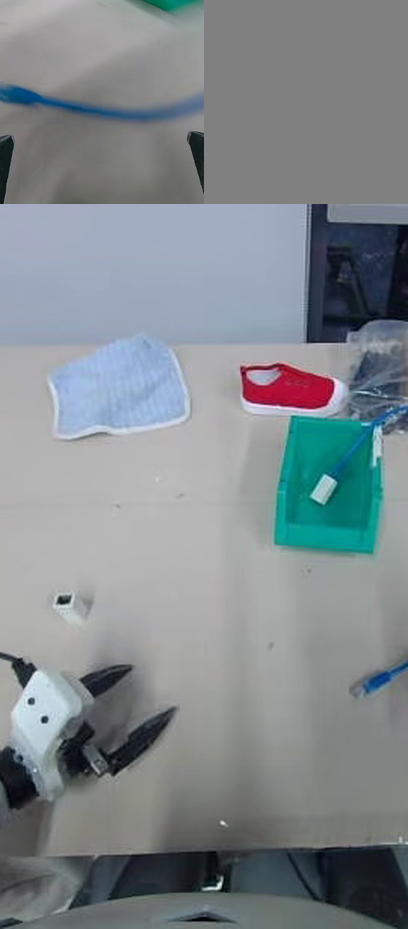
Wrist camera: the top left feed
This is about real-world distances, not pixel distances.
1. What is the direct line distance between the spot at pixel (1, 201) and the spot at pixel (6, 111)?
The spot at pixel (1, 201) and the spot at pixel (6, 111) are 7.7 cm apart.
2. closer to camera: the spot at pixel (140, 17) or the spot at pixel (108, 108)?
Of the spot at pixel (140, 17) and the spot at pixel (108, 108), the shallower in depth is the spot at pixel (108, 108).
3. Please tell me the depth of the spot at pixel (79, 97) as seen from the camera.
The distance between the camera and the spot at pixel (79, 97) comes out to 15.8 cm.
